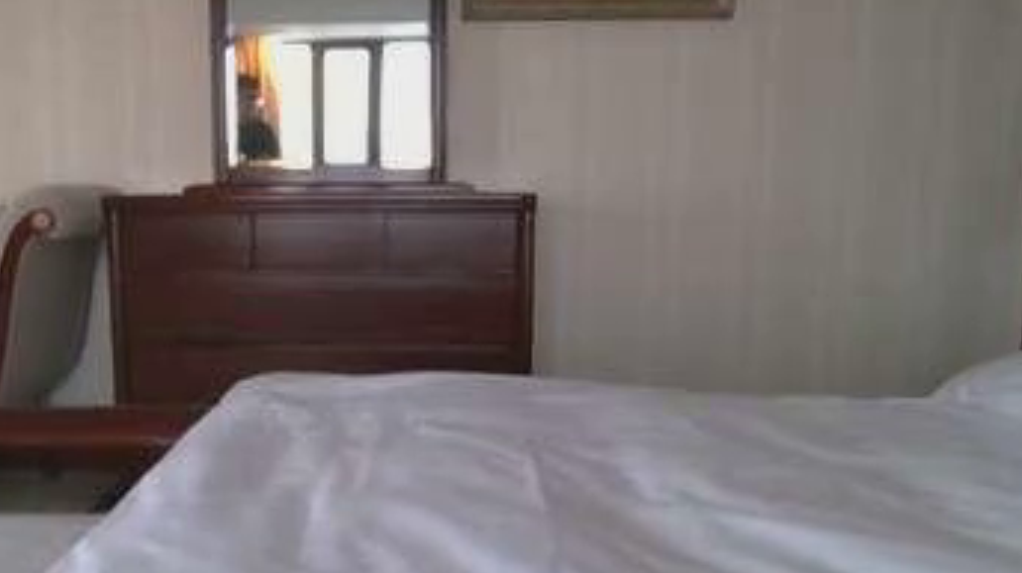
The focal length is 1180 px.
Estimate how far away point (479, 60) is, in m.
3.46
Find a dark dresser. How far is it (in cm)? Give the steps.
Location: (242, 280)
Opposite edges: (113, 298), (529, 281)
Apparent span = √((529 - 113)² + (298 - 281)²) = 416 px
Physical span ≈ 110.9 cm
Distance from the camera = focal length × physical span / apparent span = 1180 × 110.9 / 416 = 314.6 cm
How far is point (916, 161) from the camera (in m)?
3.48
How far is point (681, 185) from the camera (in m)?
3.51
